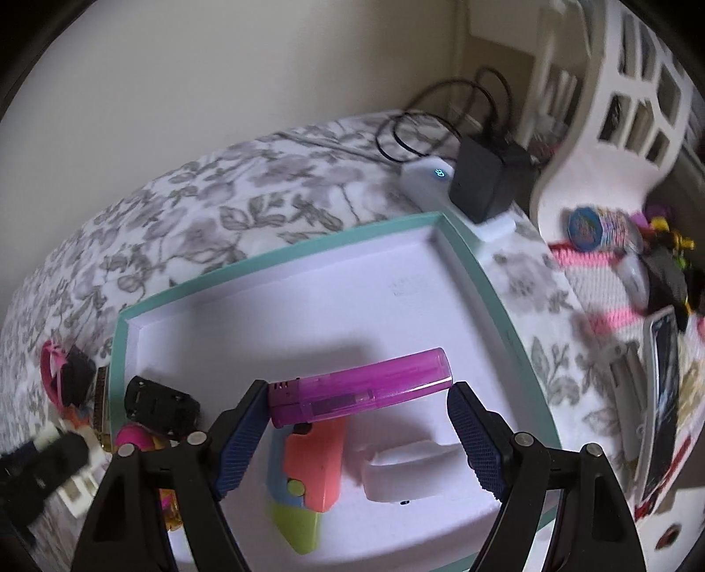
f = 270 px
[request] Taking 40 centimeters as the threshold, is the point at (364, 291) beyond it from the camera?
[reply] nope
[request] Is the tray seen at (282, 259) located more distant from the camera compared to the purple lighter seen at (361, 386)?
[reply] yep
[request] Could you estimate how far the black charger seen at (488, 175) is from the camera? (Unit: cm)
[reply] approx. 15.2 centimeters
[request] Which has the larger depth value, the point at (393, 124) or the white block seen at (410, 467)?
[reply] the point at (393, 124)
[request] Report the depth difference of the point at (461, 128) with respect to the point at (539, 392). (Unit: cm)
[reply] approx. 22.5 centimeters
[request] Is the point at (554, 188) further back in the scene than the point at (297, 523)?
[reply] yep
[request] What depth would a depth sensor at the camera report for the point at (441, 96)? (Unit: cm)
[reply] approx. 37.4 centimeters
